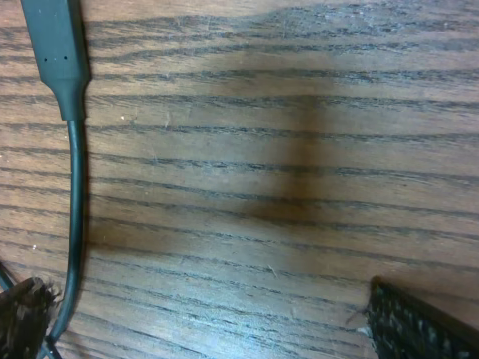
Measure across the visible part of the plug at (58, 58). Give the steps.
Physical span: about 1.4 cm
Opposite edges: (37, 63), (85, 54)
Span in pixels = sqrt((85 - 37)^2 + (63 - 54)^2) = 49 px
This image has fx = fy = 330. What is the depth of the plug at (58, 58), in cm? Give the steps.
Depth = focal length * physical span / span in pixels = 330 * 1.4 / 49 = 9.4 cm
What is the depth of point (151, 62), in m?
0.10
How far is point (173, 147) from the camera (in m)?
0.10
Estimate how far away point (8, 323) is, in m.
0.07
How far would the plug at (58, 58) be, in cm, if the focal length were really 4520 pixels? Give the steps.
Depth = focal length * physical span / span in pixels = 4520 * 1.4 / 49 = 129.1 cm
